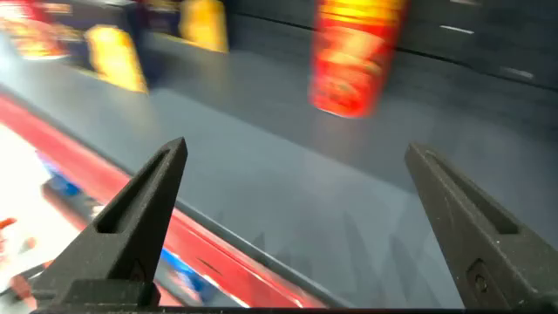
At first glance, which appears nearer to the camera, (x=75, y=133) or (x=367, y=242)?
(x=367, y=242)

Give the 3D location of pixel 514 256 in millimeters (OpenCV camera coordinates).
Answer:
(58, 25, 70)

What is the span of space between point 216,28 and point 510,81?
1.180ft

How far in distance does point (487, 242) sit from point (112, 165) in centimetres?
29.0

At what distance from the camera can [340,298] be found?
18.4 cm

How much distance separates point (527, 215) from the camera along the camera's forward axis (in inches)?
9.11

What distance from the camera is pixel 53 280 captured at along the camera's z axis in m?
0.06

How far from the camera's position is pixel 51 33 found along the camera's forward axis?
0.38 metres

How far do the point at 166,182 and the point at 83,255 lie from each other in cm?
3.6

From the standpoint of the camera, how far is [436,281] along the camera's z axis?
191 millimetres

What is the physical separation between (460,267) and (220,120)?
0.869 ft

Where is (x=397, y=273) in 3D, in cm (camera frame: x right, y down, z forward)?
(8.1, 8.0, 19.5)

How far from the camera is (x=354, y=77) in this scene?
0.28m

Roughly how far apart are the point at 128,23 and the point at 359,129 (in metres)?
0.26

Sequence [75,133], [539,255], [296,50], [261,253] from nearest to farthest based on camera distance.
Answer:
1. [539,255]
2. [261,253]
3. [75,133]
4. [296,50]

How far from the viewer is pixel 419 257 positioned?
0.20 m

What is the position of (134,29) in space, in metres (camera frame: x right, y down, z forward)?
(-0.147, -0.130, 0.292)

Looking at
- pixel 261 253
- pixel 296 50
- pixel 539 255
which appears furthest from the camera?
pixel 296 50

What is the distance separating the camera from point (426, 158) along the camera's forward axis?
107 mm

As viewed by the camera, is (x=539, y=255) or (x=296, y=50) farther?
(x=296, y=50)

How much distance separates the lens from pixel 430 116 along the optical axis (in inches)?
12.83

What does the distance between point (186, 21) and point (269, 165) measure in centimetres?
29.8

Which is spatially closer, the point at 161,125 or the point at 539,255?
the point at 539,255
